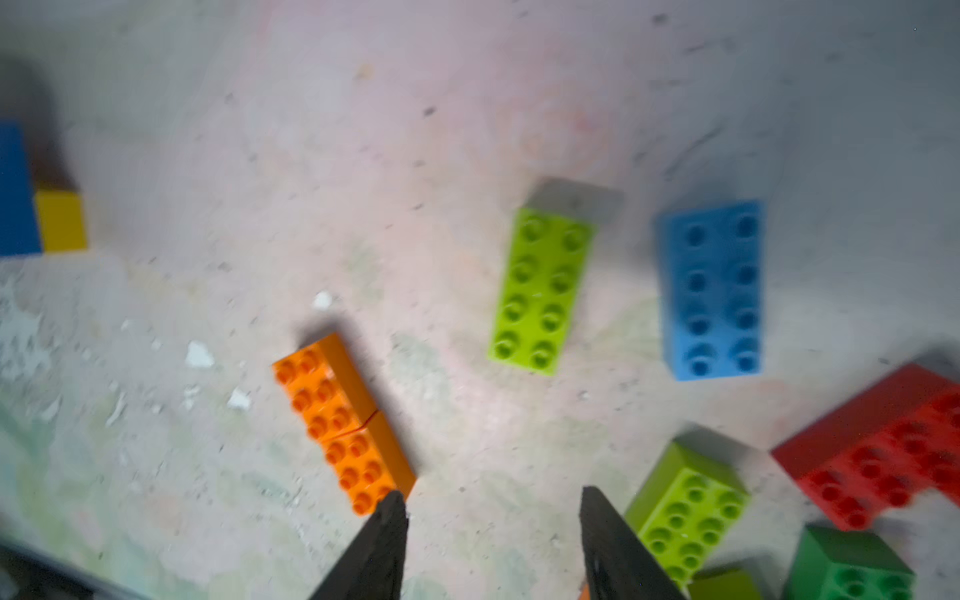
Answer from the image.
If the image were displayed upside down on a monitor, which of the orange brick at <365, 455> or the lime brick at <551, 240> would a viewer see further up the screen?
the orange brick
Which is safer from a crop that removes the top part of the photo, the orange brick at <365, 455> or the lime brick at <551, 240>?
the orange brick
Dragging the mouse pointer from the lime brick at <551, 240> to the orange brick at <365, 455> in this image, which way would it move, right or left?
left
Suppose the picture is mirrored top-to-bottom. Is the lime brick at <551, 240> then to the left or right of the orange brick at <365, 455>?
right
